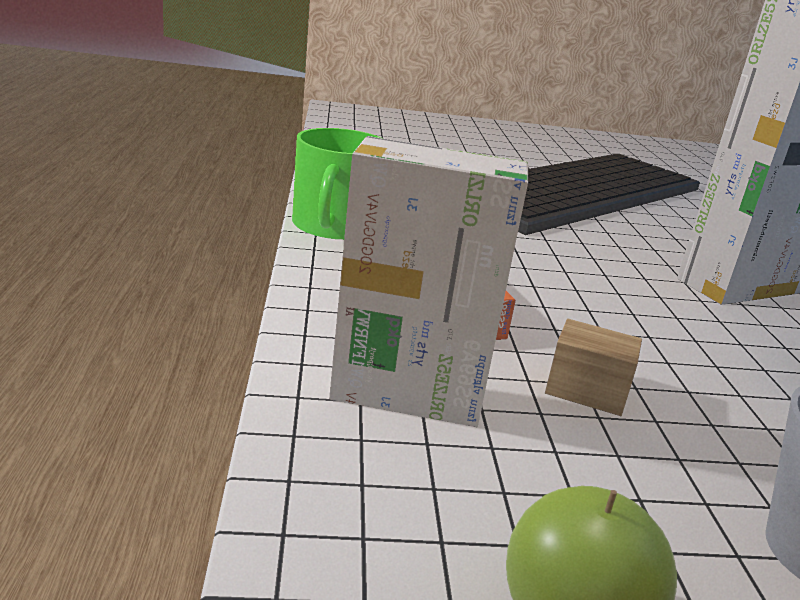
<question>Need to know the nearer one: point (x=687, y=208) or point (x=99, y=578).</question>
<answer>point (x=687, y=208)</answer>
<question>Give me the depth of the box seen at (x=424, y=277). Answer in millimetres. A rough figure will do. Say it as you would aloud.</question>
<answer>four hundred thirteen millimetres</answer>
<question>Judge whether the block seen at (x=593, y=366) lies more than 210 millimetres away from the camera. True or false?</question>
<answer>true</answer>
<question>Does point (x=777, y=419) appear closer to the camera than the keyboard seen at (x=595, y=190) in this picture? True or false?</question>
<answer>true</answer>
<question>From the camera's point of view, is point (x=122, y=267) or point (x=410, y=479) farther away?</question>
<answer>point (x=122, y=267)</answer>
